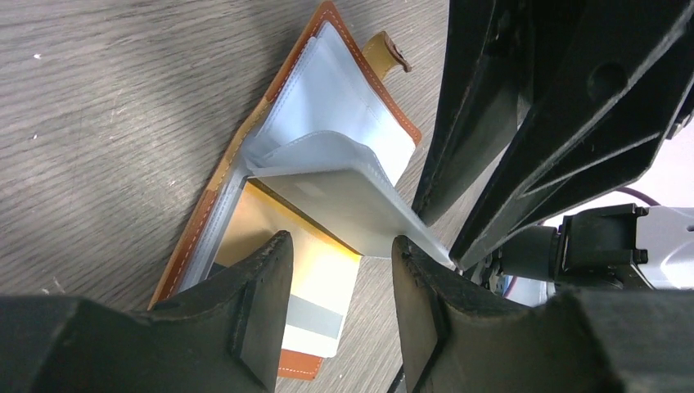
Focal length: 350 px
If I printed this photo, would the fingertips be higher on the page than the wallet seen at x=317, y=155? no
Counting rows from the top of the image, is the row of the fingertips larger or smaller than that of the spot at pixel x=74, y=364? smaller
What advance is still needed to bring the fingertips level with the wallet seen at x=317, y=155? roughly 0.005 meters
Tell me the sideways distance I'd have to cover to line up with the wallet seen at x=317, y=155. 0.008 meters left
